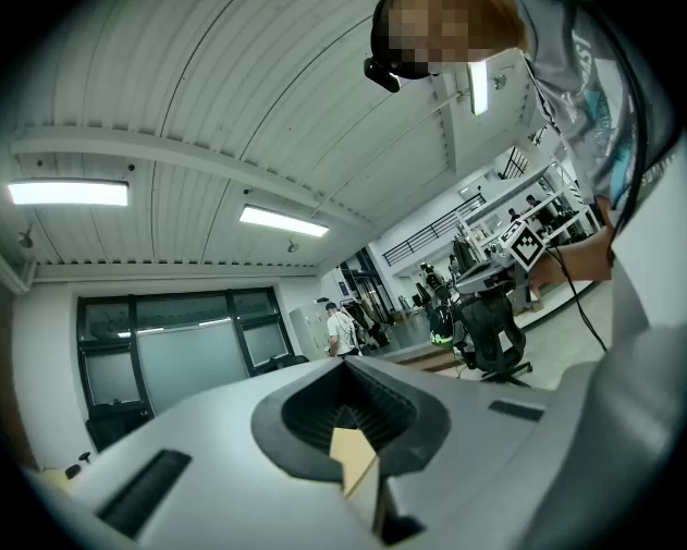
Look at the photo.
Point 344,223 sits 3001 millimeters from the camera.
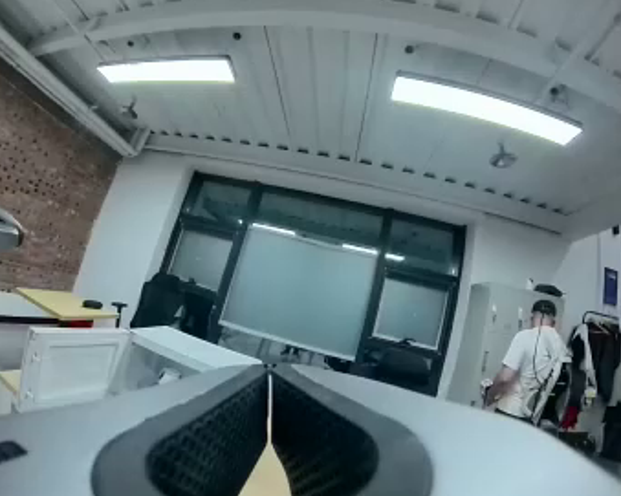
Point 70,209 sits 2703 millimeters from the camera.
